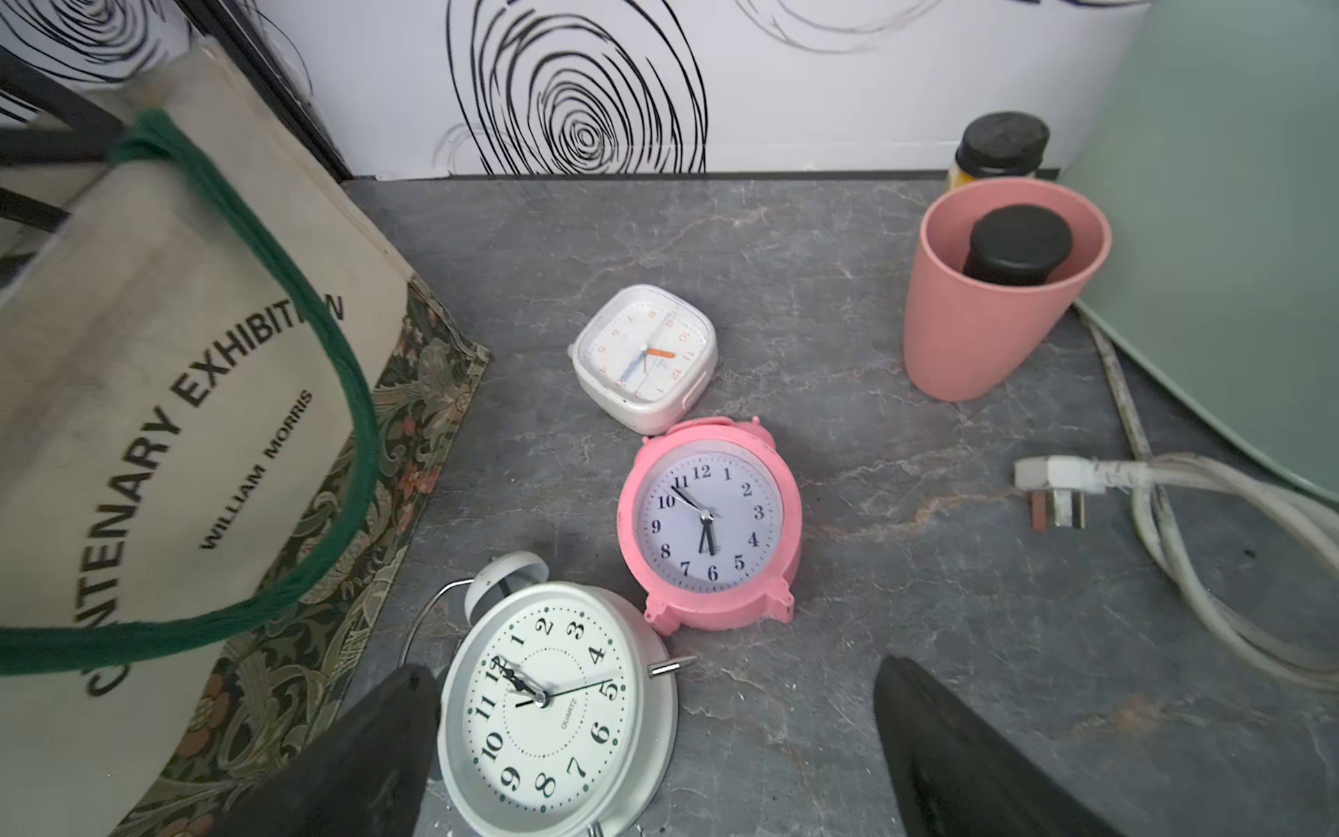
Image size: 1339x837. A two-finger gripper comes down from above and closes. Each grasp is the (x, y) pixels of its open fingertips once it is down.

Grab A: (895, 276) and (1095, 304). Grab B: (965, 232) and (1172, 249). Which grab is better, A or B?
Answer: A

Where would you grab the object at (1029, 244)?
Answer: [[903, 254], [1094, 300]]

